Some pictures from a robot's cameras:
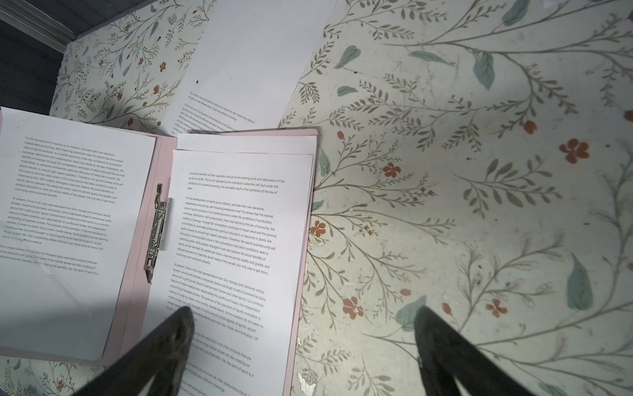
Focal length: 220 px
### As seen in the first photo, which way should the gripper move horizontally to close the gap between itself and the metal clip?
left

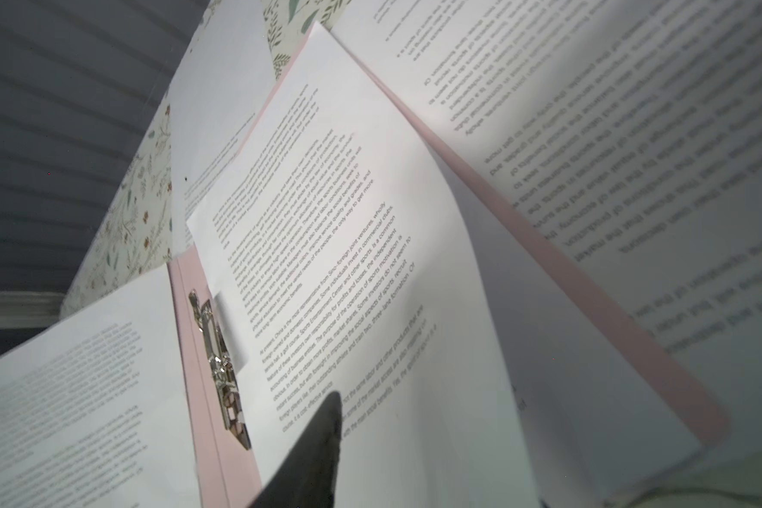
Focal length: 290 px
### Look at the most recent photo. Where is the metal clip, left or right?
left

